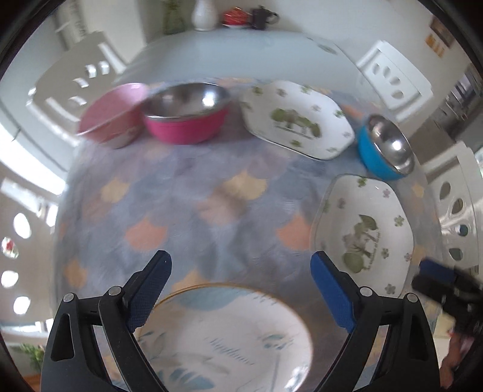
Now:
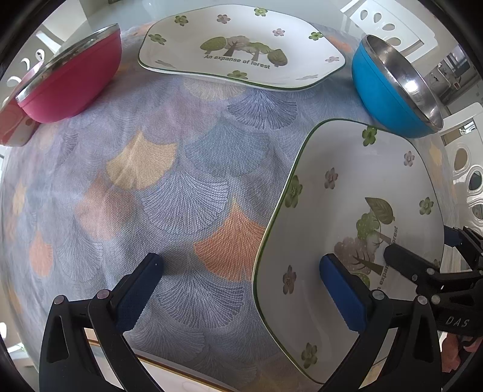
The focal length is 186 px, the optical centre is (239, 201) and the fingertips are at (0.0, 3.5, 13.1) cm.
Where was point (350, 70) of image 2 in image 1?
[356, 139]
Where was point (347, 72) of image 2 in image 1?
[356, 137]
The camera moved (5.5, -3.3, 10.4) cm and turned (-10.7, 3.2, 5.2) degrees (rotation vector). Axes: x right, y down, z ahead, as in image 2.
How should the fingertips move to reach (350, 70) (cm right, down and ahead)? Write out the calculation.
In image 1: (356, 139)
Lens distortion: too large to triangulate
Estimated depth ≈ 14.2 cm
Right of the camera ≈ 12.6 cm
Down from the camera ≈ -14.9 cm
From the fingertips = (right, down, depth) - fingertips = (12.6, -14.9, 14.2) - (0.0, 3.5, 13.1) = (12.6, -18.4, 1.1) cm
Would closing now pinch that exact spot? no
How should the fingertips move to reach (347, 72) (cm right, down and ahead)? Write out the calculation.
In image 1: (356, 137)
Lens distortion: too large to triangulate
Estimated depth ≈ 14.0 cm
Right of the camera ≈ 11.9 cm
Down from the camera ≈ -14.2 cm
From the fingertips = (right, down, depth) - fingertips = (11.9, -14.2, 14.0) - (0.0, 3.5, 13.1) = (11.9, -17.7, 0.9) cm
Would closing now pinch that exact spot? no
